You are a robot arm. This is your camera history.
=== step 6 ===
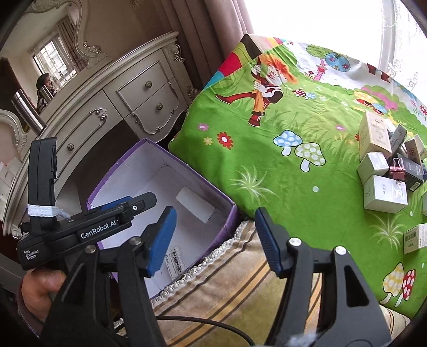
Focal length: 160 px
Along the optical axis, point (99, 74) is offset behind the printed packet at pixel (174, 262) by 8.9cm.
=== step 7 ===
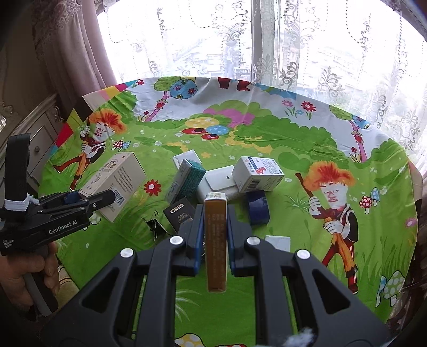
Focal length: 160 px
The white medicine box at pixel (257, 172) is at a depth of 22.7cm.
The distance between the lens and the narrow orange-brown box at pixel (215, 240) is 9.7cm.
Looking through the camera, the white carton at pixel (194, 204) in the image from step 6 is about 30.2cm away.
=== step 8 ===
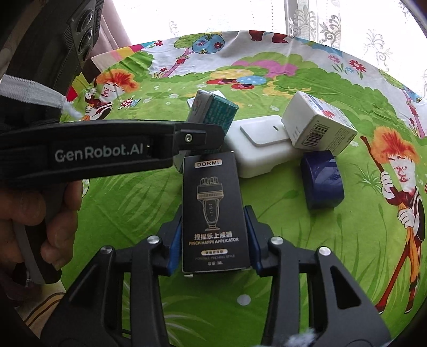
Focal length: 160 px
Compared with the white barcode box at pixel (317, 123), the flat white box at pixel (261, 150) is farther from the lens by 2.9cm.
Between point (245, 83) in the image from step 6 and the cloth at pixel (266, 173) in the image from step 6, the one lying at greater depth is point (245, 83) in the image from step 6.
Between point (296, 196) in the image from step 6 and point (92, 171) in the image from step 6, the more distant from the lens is point (92, 171) in the image from step 6.
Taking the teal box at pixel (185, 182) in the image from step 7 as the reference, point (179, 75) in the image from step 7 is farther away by 33.5cm.
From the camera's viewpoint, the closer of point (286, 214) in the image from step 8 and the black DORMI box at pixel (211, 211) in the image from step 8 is the black DORMI box at pixel (211, 211) in the image from step 8.
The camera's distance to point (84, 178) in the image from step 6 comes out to 51.4cm.
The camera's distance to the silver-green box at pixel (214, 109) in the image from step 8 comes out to 12.0cm.
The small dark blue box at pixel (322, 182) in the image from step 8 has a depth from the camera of 10.9cm.
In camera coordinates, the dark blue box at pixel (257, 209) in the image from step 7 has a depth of 22.1cm.
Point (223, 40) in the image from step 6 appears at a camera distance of 46.7cm.
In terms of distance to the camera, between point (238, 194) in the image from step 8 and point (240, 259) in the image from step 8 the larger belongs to point (238, 194) in the image from step 8.
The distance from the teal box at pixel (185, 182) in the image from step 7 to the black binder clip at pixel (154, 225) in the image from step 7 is 8.0cm.
